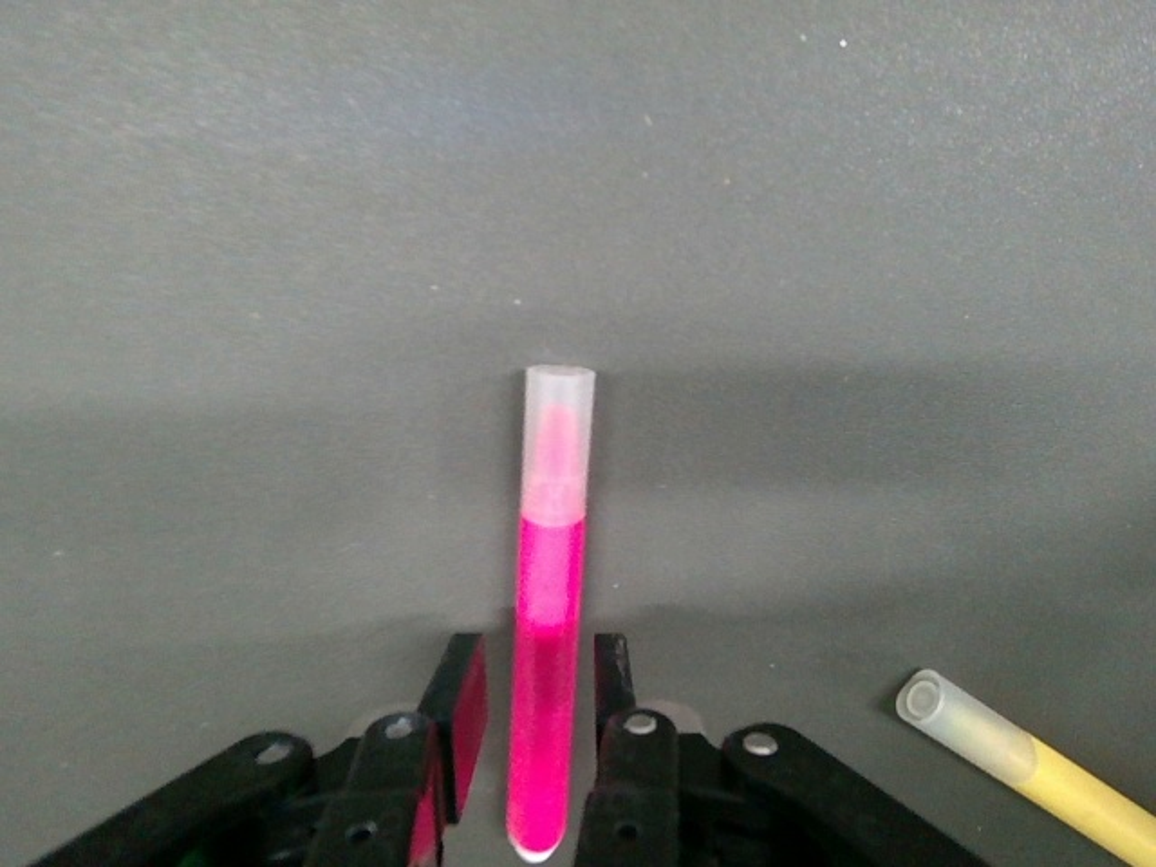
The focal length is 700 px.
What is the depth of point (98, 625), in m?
0.177
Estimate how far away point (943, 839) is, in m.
0.089
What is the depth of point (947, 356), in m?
0.167
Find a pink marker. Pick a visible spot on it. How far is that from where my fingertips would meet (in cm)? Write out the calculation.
Where the fingertips would meet: pixel (539, 705), depth ≈ 16.4 cm
Pink marker: pixel (560, 392), depth ≈ 16.2 cm
Ahead = object depth − fingertip depth = 16.2 − 16.4 = -0.2 cm
Right of the fingertips ≈ 0.5 cm
Down from the fingertips ≈ -7.3 cm
Straight-line distance = √(ahead² + right² + down²) = √((-0.2)² + 0.5² + (-7.3)²) = 7.3 cm
